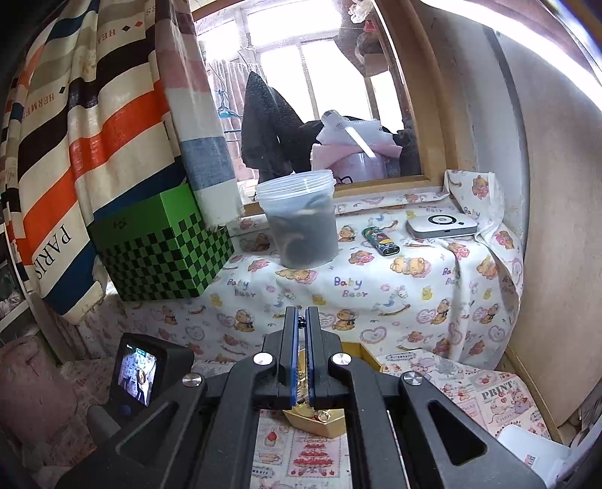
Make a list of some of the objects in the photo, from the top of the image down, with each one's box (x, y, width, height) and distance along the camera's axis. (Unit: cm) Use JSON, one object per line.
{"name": "blue clothes hanger", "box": [214, 70, 29, 50], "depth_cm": 75.6}
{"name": "black jacket", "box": [241, 72, 80, 110], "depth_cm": 54.7}
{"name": "clear plastic bucket", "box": [256, 170, 82, 100], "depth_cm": 24.3}
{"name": "green checkered box", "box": [89, 184, 144, 117], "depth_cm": 23.4}
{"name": "white electronic device", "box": [407, 213, 70, 26], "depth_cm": 25.4}

